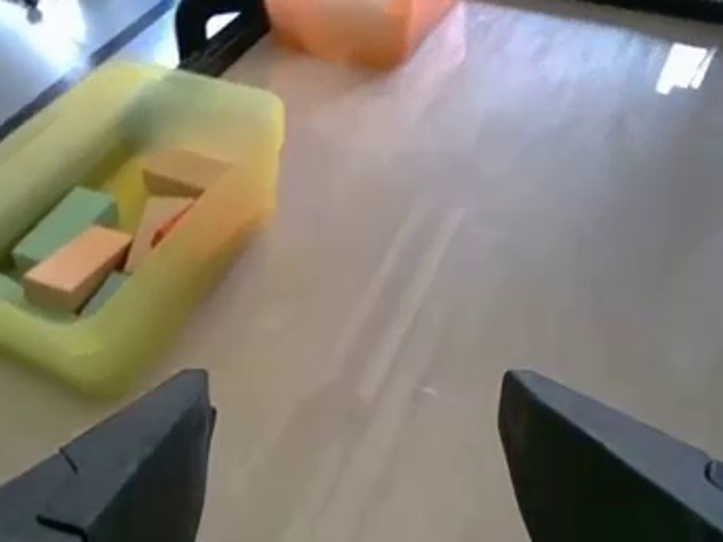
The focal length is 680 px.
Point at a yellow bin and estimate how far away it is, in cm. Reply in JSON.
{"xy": [142, 107], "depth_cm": 42.6}
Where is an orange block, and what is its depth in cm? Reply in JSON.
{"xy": [69, 274], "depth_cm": 34.4}
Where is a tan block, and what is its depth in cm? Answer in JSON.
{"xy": [180, 171], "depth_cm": 41.2}
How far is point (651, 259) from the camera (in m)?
0.367
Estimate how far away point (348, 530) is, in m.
0.278
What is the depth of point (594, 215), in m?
0.394
